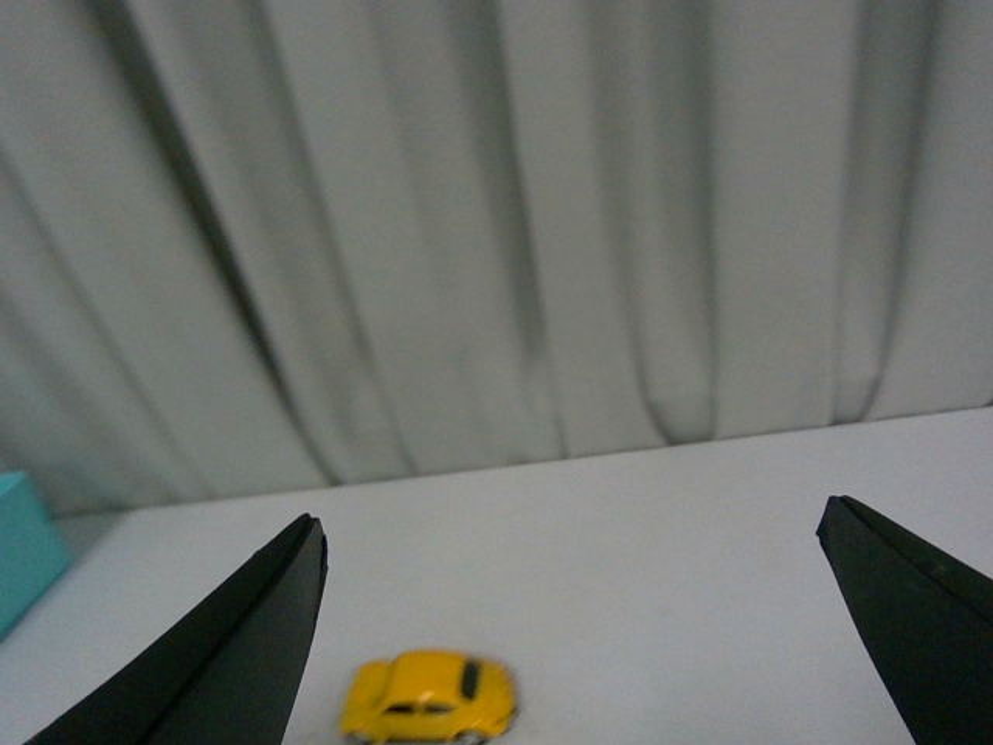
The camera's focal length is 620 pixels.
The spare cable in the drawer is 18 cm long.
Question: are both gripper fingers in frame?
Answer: Yes, both are visible.

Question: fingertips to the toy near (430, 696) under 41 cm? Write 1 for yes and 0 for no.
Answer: 1

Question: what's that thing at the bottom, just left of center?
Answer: It's a yellow toy car.

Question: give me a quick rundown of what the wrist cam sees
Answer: A small yellow toy car sits on a white surface near the bottom of the frame, between two dark gripper fingers. A teal box-like object is partly visible at the left edge, and pale grey curtain-like folds fill the background.

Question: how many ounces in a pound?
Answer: There are 16 ounces in a pound.

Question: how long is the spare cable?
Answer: 18 cm

